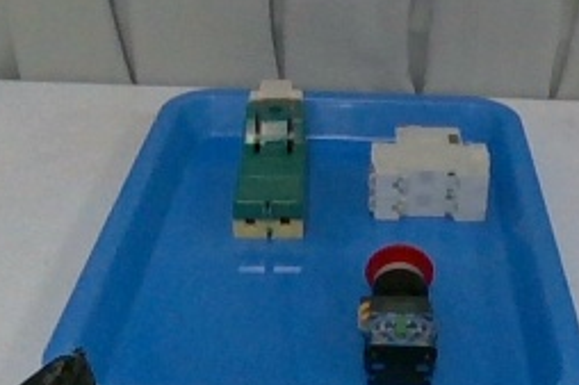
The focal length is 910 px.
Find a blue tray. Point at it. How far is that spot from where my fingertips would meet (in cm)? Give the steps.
Where the fingertips would meet: pixel (448, 364), depth ≈ 10.2 cm
Blue tray: pixel (199, 320), depth ≈ 50.8 cm
Ahead = object depth - fingertip depth = 50.8 - 10.2 = 40.6 cm
Right of the fingertips ≈ -10.3 cm
Down from the fingertips ≈ 6.1 cm
Distance = √(ahead² + right² + down²) = √(40.6² + (-10.3)² + 6.1²) = 42.3 cm
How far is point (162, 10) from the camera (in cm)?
71.4
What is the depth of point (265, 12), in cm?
71.6
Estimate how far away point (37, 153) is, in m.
0.66
